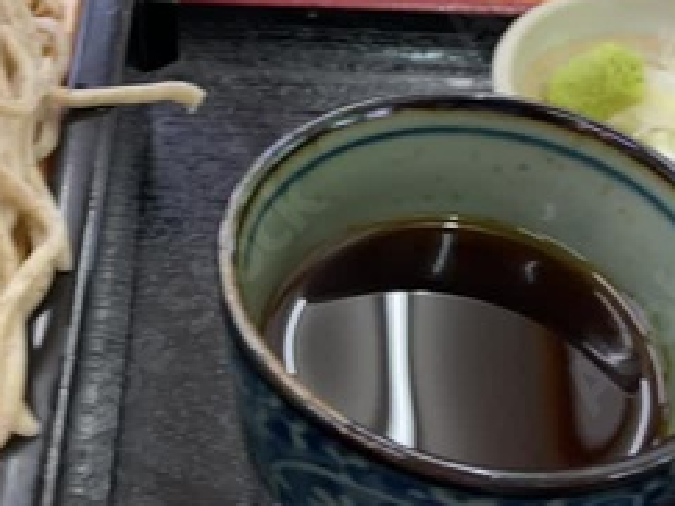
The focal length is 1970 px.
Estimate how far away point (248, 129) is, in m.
0.411
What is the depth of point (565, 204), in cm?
32.5
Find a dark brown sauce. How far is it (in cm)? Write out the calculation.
Pixel: (473, 346)
Edge pixels: (281, 296), (662, 396)
Apparent span = √((662 - 281)² + (396 - 296)²) = 394 px
Real span ≈ 6.4 cm
Depth = focal length × real span / apparent span = 1970 × 6.4 / 394 = 32.0 cm
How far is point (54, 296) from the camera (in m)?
0.336
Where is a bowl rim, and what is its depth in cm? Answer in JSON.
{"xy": [462, 471], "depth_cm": 26.9}
